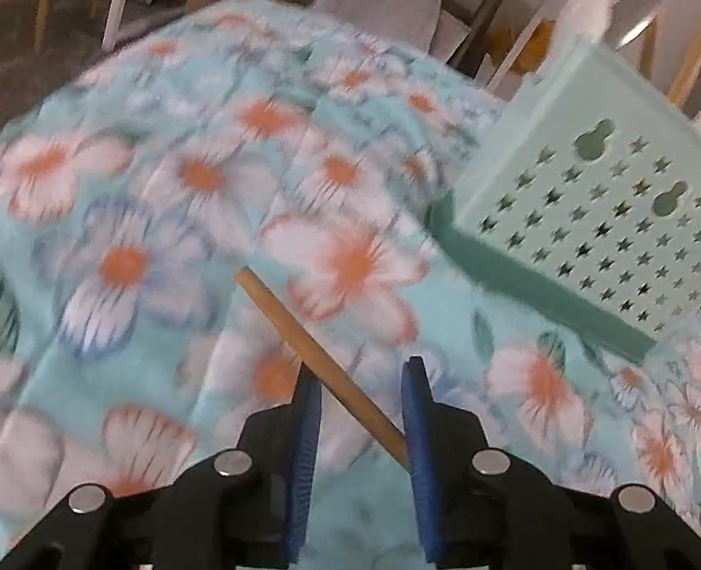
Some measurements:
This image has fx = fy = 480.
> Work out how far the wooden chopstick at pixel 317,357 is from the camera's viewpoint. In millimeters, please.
123mm
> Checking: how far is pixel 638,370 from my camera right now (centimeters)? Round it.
28cm
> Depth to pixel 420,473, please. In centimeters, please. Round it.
8cm
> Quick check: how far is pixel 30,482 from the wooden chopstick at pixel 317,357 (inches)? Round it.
3in
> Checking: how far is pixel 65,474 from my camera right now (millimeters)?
107mm
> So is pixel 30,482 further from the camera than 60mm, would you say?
yes
